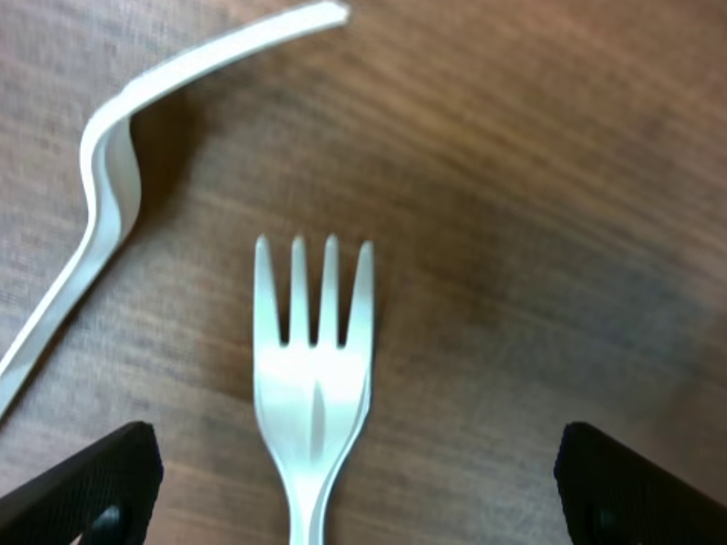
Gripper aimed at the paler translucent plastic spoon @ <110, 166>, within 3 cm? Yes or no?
no
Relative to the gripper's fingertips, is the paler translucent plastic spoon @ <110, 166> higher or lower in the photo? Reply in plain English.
In the photo, the paler translucent plastic spoon @ <110, 166> appears higher than the gripper's fingertips.
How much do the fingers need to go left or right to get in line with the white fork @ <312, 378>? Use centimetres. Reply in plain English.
The off-center distance of the white fork @ <312, 378> from the gripper centerline is 1.1 cm to the left.
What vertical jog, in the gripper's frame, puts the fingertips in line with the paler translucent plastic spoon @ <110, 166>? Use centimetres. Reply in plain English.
In gripper coordinates, the vertical correction needed to align with the paler translucent plastic spoon @ <110, 166> is 4.9 cm up.
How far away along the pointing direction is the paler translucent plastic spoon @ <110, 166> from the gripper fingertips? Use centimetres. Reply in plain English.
The approach depth from the fingertips to the paler translucent plastic spoon @ <110, 166> is about 2.3 cm.
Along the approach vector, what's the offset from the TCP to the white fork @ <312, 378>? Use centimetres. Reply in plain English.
In the pointing direction, the distance still to close between the jaws and the white fork @ <312, 378> is 1.9 cm.
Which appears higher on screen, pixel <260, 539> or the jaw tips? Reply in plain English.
In the photo, the jaw tips appear higher than pixel <260, 539>.
